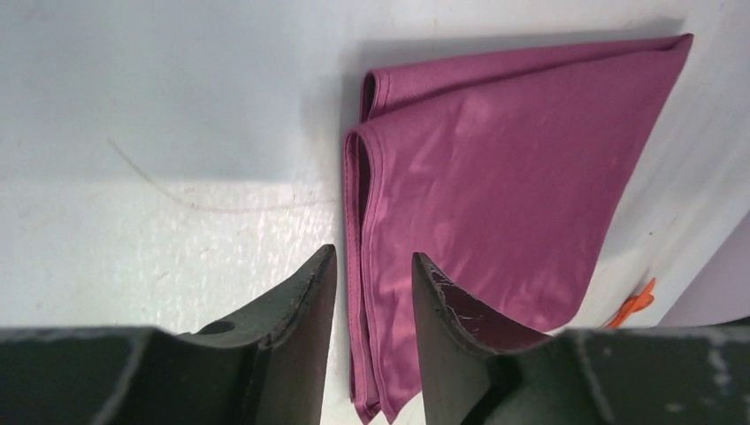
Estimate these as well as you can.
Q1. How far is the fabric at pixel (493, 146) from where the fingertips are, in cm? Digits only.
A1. 9.7

